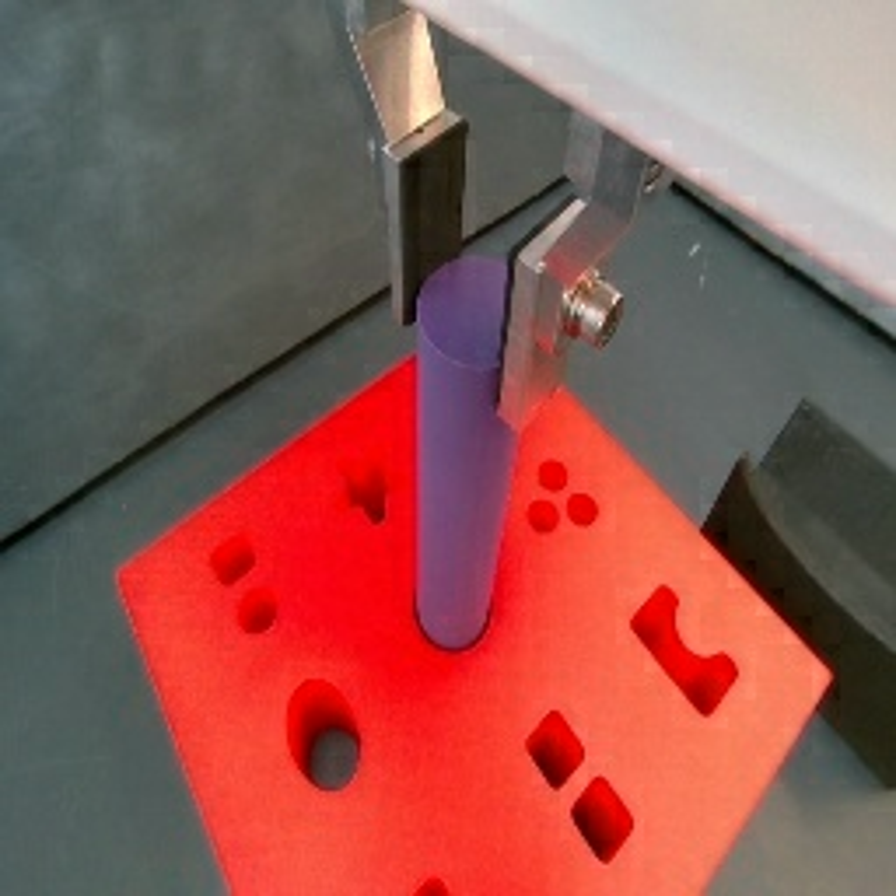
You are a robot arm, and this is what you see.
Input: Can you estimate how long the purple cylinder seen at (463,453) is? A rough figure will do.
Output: approximately 129 mm
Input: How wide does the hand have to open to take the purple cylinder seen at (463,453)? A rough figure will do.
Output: approximately 28 mm
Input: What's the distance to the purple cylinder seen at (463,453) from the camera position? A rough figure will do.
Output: approximately 156 mm
